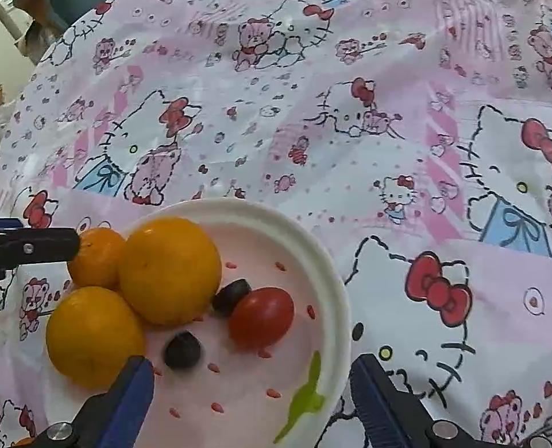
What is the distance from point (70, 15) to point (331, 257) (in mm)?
483

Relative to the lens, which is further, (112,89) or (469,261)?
(112,89)

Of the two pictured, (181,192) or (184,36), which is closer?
(181,192)

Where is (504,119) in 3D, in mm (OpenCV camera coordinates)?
(185, -91, 236)

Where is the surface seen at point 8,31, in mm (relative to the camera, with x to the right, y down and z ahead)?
(-1778, -1429, 1658)

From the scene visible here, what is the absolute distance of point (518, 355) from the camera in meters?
0.141

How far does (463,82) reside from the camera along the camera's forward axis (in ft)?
0.899

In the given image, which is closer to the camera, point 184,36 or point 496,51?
point 496,51

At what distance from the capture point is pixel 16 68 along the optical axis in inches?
71.90

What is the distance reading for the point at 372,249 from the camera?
20.3 cm

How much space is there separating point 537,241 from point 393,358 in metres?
0.120

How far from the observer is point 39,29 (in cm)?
57.9

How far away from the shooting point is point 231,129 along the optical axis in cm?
28.1

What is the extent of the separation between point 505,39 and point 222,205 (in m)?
0.330

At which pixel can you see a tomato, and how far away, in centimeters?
(262, 318), 17.9 centimeters

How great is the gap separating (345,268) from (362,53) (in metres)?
0.225

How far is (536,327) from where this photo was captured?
0.145m

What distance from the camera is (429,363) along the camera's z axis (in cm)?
15.3

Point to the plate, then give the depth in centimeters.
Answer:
(338, 290), 17.9 centimeters
